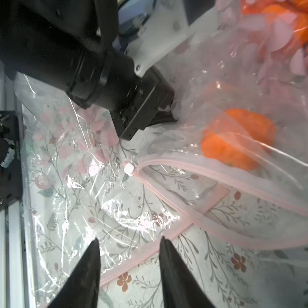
How far is the pink zip strip at column 132, row 263 beyond where the jaws currently end, along the gripper axis? No need to be exact. Don't use digits.
sixty-three millimetres

alignment move for the pink zip strip at column 132, row 263? No need to be exact. Don't use digits.
left: zero millimetres, down: one hundred ten millimetres

